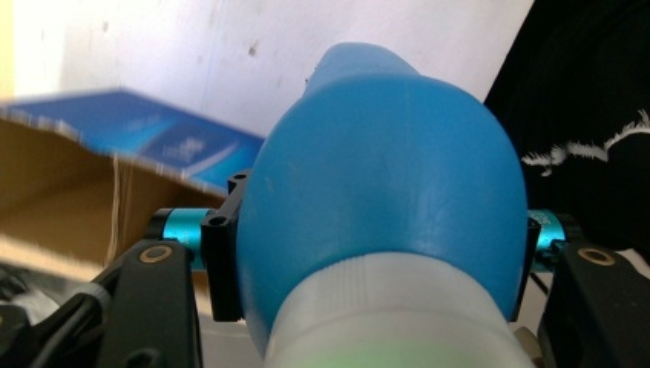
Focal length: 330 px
pixel (131, 279) distance to camera:
0.07 m
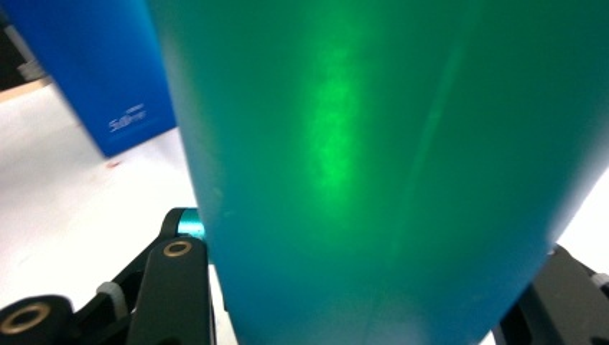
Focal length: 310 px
pixel (456, 322) distance to camera:
0.06 m
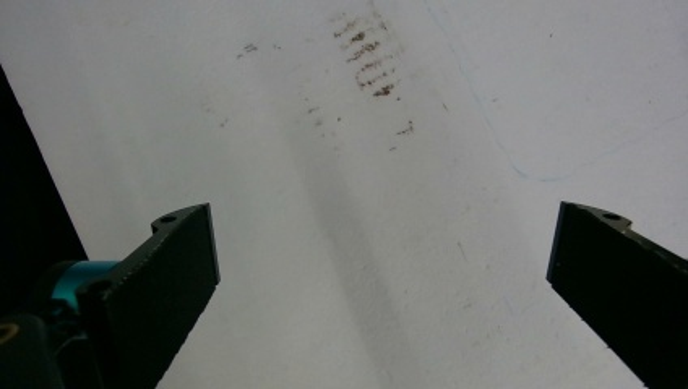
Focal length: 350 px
pixel (224, 36) distance to camera:
0.26 m
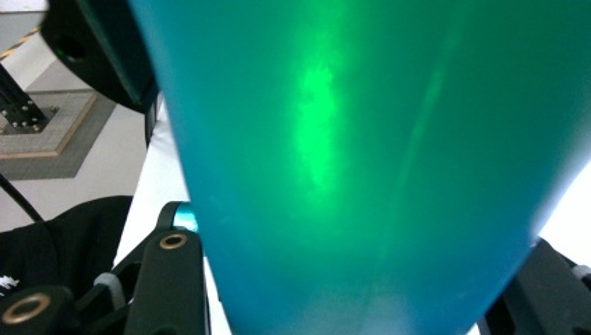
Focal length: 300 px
pixel (569, 198) distance to camera:
0.24 m
